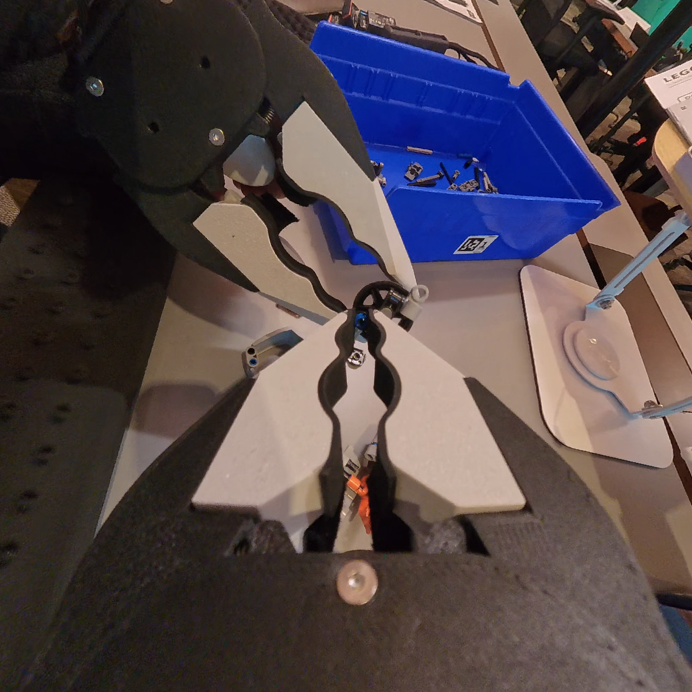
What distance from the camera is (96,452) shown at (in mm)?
194

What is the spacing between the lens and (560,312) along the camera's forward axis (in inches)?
15.49

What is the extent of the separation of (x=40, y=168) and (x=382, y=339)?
30.7 cm

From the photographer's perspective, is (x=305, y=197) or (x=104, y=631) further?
(x=305, y=197)

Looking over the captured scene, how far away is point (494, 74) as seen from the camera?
15.63 inches

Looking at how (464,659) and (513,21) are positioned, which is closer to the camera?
(464,659)

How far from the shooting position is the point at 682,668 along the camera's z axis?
0.141 feet

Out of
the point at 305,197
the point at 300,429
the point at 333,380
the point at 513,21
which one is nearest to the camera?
the point at 300,429

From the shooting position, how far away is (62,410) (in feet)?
0.64

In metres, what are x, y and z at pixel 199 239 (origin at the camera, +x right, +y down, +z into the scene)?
(-0.065, -0.048, 0.157)

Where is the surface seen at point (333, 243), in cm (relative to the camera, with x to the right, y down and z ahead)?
(-1.1, -10.2, 33.9)

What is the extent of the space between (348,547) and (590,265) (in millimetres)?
504

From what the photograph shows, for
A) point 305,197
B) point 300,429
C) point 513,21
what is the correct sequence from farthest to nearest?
point 513,21 → point 305,197 → point 300,429

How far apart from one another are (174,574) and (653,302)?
639mm

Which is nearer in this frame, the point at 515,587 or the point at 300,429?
the point at 515,587

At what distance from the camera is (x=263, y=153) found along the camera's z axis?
6.39 inches

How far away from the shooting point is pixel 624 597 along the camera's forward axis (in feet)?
0.16

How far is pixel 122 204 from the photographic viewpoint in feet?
0.87

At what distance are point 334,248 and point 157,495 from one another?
0.982 ft

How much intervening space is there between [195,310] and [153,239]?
59 millimetres

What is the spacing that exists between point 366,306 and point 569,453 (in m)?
0.28

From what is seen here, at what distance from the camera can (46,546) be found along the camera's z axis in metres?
0.17

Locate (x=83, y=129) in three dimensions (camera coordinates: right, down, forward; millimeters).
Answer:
(-98, -82, 134)
